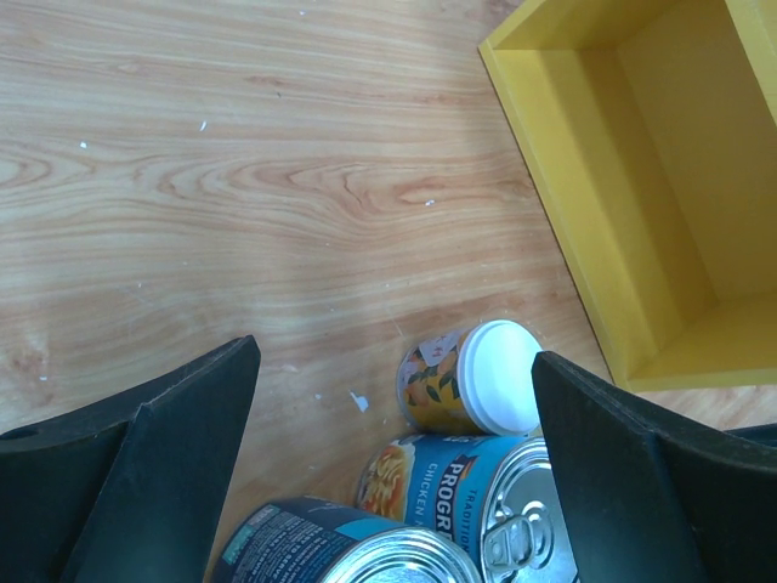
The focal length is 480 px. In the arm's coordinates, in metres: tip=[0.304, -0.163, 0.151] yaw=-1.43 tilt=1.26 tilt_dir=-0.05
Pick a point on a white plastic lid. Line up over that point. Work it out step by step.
White plastic lid: at (500, 349)
Going straight down, the gripper lands at: (264, 397)
Error right in the picture: about 0.109 m
Error up in the picture: about 0.029 m
Picture right, in the arm's axes = (cos(yaw), sin(yaw)) = (cos(-1.43), sin(-1.43)) = (0.140, -0.990)
Picture up, in the arm's axes = (-sin(yaw), cos(yaw)) = (0.990, 0.140)
Move = error right * picture right + error up * picture up = 0.109 * (0.140, -0.990) + 0.029 * (0.990, 0.140) = (0.044, -0.104) m
New position = tip + move = (0.304, -0.163) + (0.044, -0.104) = (0.348, -0.267) m
Length of the move = sqrt(0.044^2 + (-0.104)^2) = 0.113 m
Already lined up (within 0.02 m)? 0.113 >= 0.02, so no
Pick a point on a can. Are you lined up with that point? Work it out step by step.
Can: at (306, 539)
Going straight down, the gripper lands at: (264, 397)
Error right in the picture: about 0.001 m
Error up in the picture: about -0.062 m
Picture right, in the arm's axes = (cos(yaw), sin(yaw)) = (cos(-1.43), sin(-1.43)) = (0.140, -0.990)
Picture up, in the arm's axes = (-sin(yaw), cos(yaw)) = (0.990, 0.140)
Move = error right * picture right + error up * picture up = 0.001 * (0.140, -0.990) + (-0.062) * (0.990, 0.140) = (-0.061, -0.010) m
New position = tip + move = (0.304, -0.163) + (-0.061, -0.010) = (0.243, -0.173) m
Length of the move = sqrt((-0.061)^2 + (-0.010)^2) = 0.062 m
Lined up (within 0.02 m)? 0.062 >= 0.02, so no
